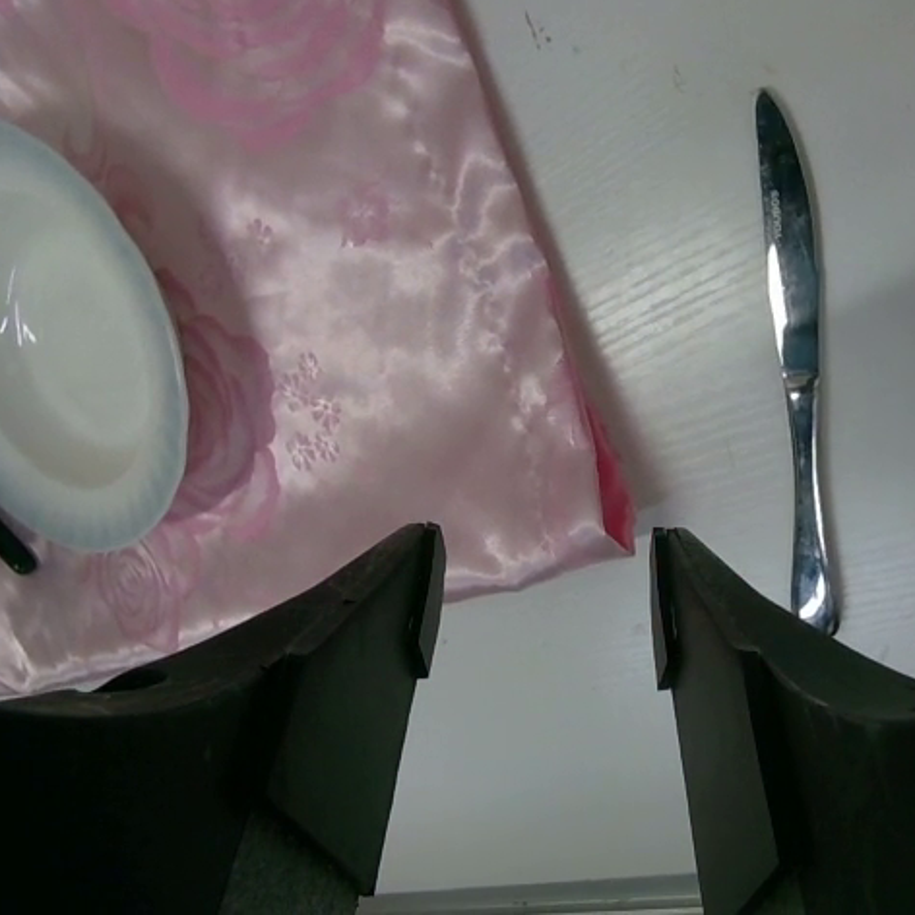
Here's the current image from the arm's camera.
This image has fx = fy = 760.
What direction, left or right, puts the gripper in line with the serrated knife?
right

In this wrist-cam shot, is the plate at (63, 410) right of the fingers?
nope

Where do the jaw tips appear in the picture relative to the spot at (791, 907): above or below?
above

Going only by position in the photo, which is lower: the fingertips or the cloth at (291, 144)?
the fingertips

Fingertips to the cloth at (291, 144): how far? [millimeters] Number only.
236

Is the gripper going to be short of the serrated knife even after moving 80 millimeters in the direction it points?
yep

